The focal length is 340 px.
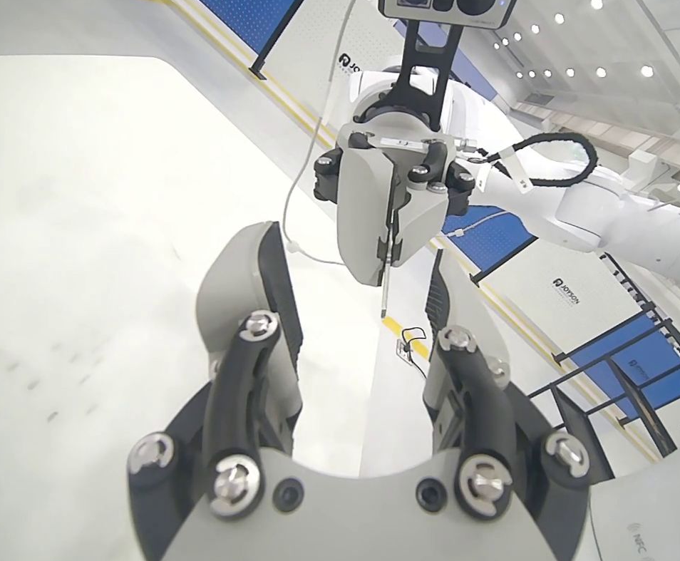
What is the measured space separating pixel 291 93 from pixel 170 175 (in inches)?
111.44

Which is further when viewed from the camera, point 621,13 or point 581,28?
point 581,28

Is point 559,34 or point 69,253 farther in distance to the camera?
point 559,34

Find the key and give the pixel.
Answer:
(385, 289)

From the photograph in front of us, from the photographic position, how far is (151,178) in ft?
1.35

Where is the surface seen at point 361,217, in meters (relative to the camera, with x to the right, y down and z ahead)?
(0.009, -0.026, 0.143)

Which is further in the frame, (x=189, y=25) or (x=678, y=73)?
(x=678, y=73)

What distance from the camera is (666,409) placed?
133.06 inches

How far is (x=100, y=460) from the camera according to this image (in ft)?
0.78

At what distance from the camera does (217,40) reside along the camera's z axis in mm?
2709

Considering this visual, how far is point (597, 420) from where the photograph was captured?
11.739 ft

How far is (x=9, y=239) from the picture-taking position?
27.0cm

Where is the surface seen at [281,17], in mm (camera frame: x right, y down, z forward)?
(-467, -2065, 2538)

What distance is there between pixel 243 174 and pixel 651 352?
4.36m

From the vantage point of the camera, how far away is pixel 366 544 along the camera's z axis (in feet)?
0.19

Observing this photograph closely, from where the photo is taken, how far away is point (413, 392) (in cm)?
174.8

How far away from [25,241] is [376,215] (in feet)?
1.00

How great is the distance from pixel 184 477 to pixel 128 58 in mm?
663
